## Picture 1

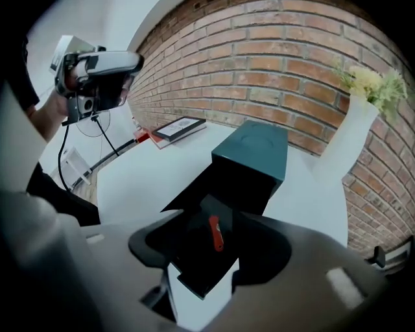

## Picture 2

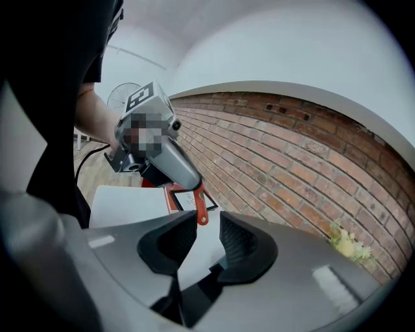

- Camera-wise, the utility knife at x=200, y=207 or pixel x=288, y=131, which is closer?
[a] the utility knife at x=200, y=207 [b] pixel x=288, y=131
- a
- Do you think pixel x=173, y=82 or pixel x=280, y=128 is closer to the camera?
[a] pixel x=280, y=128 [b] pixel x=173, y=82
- a
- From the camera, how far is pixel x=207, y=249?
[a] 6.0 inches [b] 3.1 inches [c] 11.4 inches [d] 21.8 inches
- c
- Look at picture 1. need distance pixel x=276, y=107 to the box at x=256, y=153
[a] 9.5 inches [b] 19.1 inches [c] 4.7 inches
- a
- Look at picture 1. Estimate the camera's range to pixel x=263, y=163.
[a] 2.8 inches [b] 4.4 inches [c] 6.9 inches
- c
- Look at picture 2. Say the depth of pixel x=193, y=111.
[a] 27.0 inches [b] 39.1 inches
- b
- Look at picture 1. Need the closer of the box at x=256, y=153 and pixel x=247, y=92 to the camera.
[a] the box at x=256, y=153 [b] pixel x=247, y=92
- a
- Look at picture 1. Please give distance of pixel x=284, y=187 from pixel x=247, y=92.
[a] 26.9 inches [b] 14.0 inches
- b
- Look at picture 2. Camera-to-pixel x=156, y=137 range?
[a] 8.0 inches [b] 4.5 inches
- b
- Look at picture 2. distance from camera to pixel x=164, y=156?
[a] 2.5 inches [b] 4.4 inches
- b
